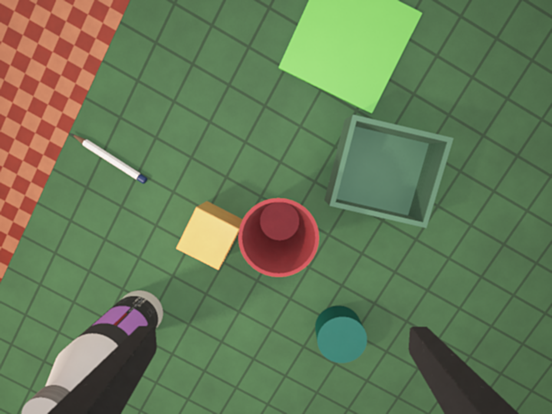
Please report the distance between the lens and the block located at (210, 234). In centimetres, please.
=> It's 33 centimetres away.
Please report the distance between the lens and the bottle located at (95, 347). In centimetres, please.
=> It's 28 centimetres away.
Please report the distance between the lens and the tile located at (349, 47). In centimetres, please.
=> It's 34 centimetres away.
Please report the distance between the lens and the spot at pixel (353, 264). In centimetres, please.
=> It's 38 centimetres away.
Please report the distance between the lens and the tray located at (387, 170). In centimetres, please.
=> It's 36 centimetres away.
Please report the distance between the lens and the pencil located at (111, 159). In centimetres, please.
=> It's 36 centimetres away.
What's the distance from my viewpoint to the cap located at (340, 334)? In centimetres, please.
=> It's roughly 36 centimetres from the lens.
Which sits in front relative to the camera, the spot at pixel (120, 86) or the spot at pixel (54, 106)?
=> It looks like the spot at pixel (120, 86) is nearer.
